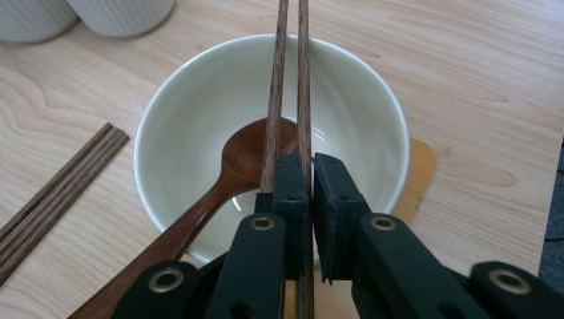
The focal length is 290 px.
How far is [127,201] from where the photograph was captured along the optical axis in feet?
0.626

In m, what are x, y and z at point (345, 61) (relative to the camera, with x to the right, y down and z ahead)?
(0.033, -0.050, 0.147)

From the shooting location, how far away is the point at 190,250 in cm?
10.8

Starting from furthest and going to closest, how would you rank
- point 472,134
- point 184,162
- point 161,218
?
point 472,134
point 184,162
point 161,218

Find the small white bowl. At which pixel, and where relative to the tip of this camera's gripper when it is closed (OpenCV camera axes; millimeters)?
(371, 100), offset (37, -36, 32)

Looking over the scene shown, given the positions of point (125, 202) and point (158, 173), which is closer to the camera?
point (158, 173)

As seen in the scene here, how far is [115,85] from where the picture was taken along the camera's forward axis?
0.234 meters

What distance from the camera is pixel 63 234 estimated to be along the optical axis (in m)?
0.183

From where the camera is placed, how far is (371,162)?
0.148 metres

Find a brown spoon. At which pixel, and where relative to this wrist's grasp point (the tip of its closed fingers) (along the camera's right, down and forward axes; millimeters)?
(246, 156), offset (-27, -8, 42)

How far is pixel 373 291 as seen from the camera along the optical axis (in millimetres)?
67

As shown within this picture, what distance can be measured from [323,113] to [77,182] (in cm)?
17.1

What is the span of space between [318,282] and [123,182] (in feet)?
0.472

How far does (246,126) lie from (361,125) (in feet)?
0.221

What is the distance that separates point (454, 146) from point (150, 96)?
8.94 inches

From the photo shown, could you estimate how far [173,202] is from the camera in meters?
0.132

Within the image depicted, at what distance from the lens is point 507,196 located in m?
0.180

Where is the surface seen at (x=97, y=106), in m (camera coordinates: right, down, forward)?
(-0.144, -0.041, 0.226)

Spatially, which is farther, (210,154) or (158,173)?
(210,154)
